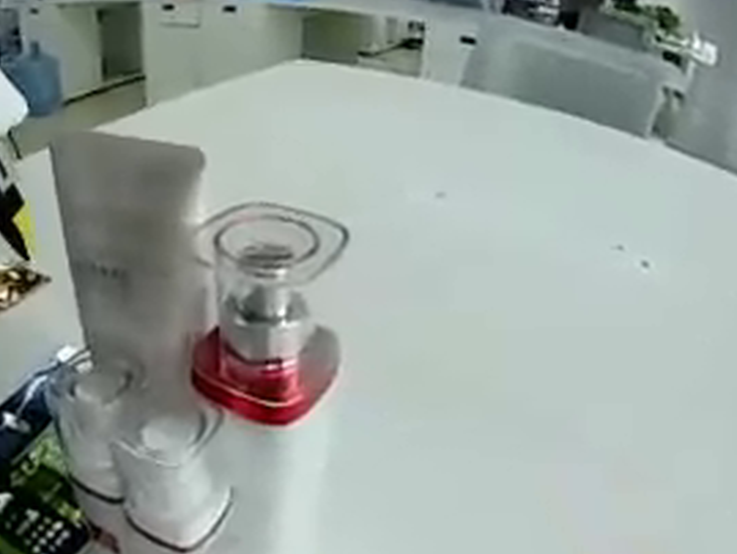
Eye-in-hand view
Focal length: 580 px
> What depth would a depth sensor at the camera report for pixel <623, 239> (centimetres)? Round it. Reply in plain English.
It's 58 cm away.
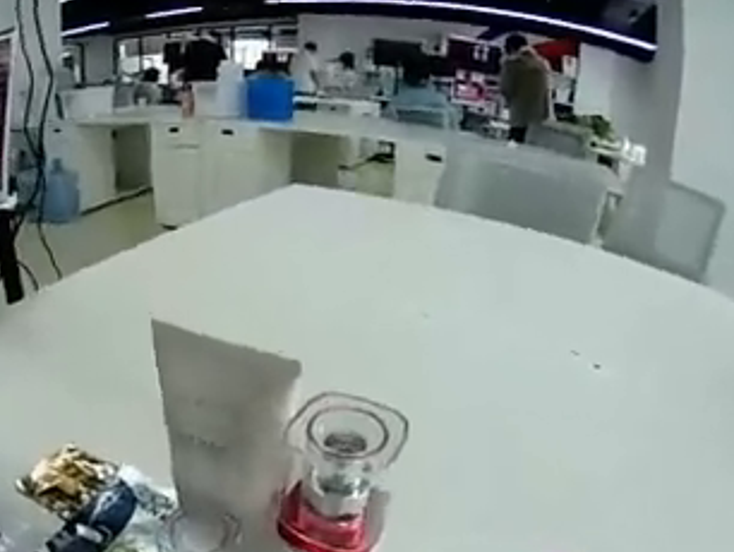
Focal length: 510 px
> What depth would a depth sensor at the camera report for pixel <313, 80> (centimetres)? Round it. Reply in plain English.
It's 517 cm away.
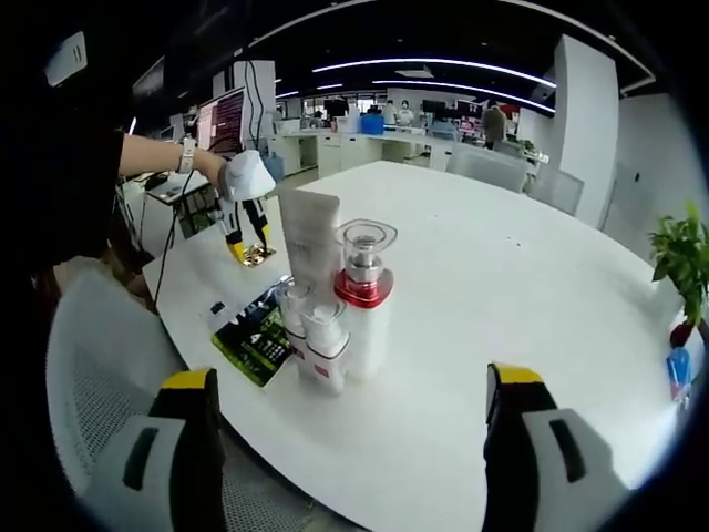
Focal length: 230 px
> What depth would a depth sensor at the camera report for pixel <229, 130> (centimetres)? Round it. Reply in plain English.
It's 53 cm away.
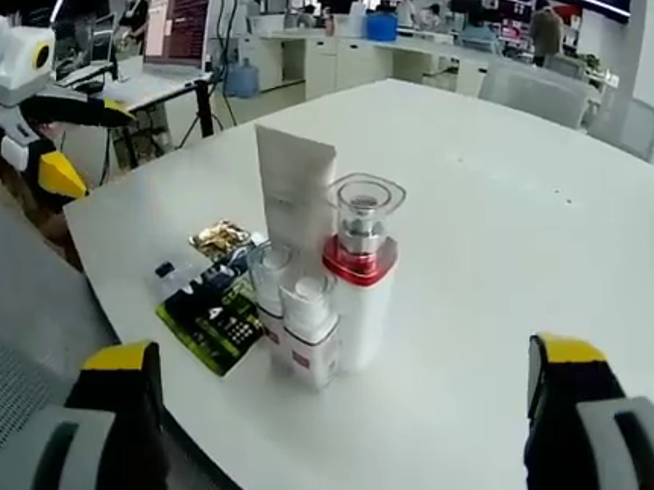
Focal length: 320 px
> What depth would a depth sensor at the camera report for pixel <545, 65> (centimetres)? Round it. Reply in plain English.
It's 237 cm away.
